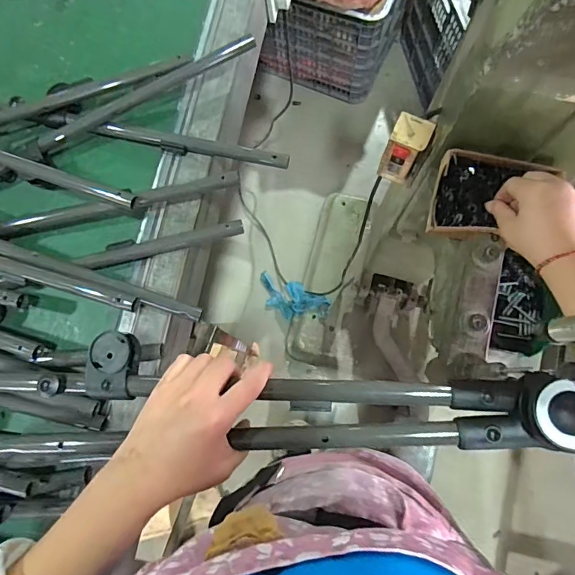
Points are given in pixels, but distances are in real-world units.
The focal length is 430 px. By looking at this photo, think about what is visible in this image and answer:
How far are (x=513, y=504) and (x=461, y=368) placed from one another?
1.170 metres

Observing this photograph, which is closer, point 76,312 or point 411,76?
point 76,312

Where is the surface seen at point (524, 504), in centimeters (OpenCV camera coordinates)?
(71.7, 65.1, 133.4)

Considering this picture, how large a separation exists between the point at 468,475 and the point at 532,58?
47.72 inches

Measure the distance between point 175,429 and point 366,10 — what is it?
51.14 inches

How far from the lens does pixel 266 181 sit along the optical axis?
148.0 centimetres

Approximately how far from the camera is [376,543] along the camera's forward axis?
24.6cm

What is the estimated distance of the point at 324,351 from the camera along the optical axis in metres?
1.285

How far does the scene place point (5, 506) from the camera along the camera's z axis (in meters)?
0.472

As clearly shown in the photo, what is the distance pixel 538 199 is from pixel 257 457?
725mm

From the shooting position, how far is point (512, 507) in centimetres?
128.9

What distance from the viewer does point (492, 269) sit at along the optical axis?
477 millimetres

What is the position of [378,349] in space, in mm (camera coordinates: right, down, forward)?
(251, 167, 1195)

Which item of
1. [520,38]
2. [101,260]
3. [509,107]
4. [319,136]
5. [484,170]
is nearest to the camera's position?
[520,38]

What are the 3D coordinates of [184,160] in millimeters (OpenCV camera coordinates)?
(-144, -178, 586)

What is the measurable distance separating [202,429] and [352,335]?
38.95 inches

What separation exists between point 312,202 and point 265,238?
0.697ft

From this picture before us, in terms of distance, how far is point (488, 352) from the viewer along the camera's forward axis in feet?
1.530

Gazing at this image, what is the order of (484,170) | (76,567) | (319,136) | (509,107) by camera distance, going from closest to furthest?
(76,567) < (509,107) < (484,170) < (319,136)

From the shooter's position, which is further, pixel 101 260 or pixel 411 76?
pixel 411 76

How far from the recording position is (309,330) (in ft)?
4.208

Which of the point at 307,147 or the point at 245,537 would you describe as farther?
the point at 307,147

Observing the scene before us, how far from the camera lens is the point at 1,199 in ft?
1.951
